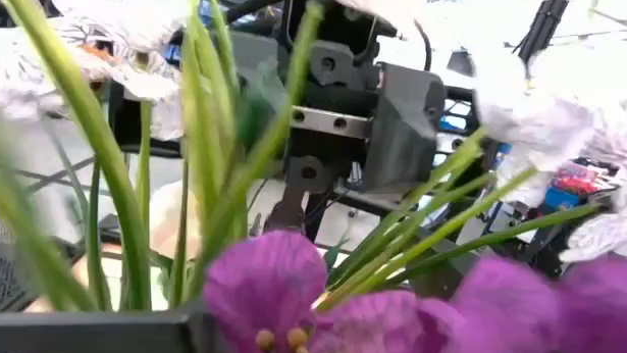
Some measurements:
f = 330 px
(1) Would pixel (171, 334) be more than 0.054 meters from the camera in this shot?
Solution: No.
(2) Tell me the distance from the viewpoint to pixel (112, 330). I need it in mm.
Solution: About 37 millimeters.
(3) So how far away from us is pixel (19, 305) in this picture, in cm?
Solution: About 48.6 centimeters.
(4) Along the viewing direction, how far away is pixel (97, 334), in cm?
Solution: About 3.6 centimeters.
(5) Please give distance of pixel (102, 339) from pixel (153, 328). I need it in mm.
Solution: About 6 millimeters.
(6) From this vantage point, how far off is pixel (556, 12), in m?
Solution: About 0.599 meters.
